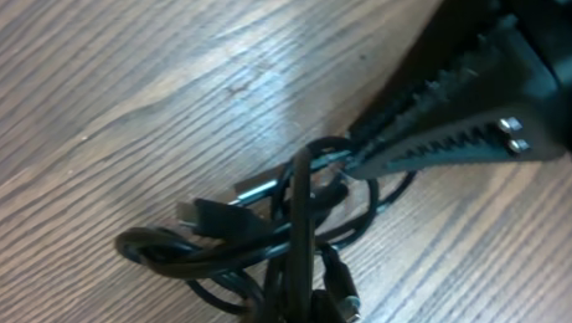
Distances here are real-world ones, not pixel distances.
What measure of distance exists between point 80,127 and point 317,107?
13.0 centimetres

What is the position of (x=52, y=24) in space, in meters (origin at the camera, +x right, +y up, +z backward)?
(-0.126, 0.074, -0.224)

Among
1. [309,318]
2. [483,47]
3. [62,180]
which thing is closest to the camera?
[309,318]

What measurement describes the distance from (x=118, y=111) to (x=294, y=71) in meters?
0.10

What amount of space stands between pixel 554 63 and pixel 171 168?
185 millimetres

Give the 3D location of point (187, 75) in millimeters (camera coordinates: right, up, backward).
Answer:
(-54, 48, -229)

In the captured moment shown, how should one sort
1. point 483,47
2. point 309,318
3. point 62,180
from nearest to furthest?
point 309,318 < point 483,47 < point 62,180

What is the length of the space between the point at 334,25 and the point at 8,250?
217 millimetres

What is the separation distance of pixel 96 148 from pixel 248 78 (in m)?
0.09

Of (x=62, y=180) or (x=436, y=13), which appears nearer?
(x=436, y=13)

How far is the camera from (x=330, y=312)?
0.08 metres

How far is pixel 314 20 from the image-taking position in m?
0.24

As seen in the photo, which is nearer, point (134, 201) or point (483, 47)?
point (483, 47)

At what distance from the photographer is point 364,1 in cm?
23.8

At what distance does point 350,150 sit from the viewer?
0.516ft

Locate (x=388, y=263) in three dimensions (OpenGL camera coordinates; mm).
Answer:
(61, -60, -234)

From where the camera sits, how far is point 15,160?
0.723 feet

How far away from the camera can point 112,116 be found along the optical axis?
0.23 m

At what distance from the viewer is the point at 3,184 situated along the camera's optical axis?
0.22m

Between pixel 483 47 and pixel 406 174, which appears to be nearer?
pixel 483 47

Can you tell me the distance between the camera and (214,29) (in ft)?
0.76

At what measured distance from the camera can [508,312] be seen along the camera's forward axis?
9.38 inches

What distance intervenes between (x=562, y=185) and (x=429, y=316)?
11.8cm
